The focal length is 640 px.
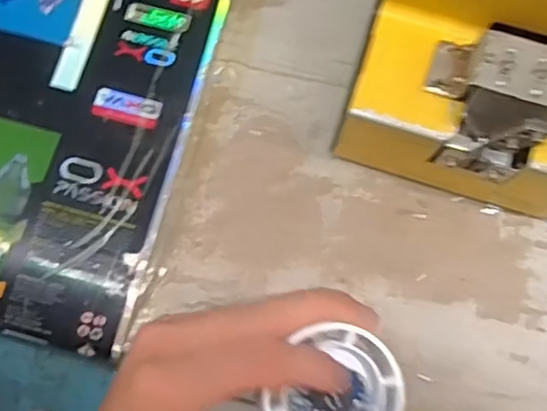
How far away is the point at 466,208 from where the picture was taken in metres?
0.358

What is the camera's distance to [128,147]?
361mm

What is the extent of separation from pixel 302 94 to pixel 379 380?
0.185 meters

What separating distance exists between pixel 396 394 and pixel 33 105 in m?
0.255

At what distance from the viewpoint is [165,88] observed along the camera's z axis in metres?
0.373

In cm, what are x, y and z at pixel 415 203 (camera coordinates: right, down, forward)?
(7.8, -0.2, 35.7)

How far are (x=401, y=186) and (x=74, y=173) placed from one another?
0.185m

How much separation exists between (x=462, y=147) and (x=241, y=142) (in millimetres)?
128

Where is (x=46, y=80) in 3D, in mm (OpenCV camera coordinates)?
(-134, -74, 369)

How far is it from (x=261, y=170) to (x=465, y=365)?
151 millimetres

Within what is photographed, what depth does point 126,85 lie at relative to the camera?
372 millimetres

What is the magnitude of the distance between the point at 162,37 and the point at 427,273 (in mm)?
207

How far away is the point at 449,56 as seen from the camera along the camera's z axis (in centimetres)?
28.8

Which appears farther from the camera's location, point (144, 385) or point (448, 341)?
point (448, 341)

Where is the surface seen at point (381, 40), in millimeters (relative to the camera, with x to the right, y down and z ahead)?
(49, -76, 293)

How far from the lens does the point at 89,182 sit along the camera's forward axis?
35.4 cm

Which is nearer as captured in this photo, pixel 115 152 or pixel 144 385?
pixel 144 385

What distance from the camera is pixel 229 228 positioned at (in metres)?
0.354

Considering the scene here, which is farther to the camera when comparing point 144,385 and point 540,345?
point 540,345

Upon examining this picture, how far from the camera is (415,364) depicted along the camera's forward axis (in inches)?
13.40

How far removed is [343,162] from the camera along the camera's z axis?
365 mm
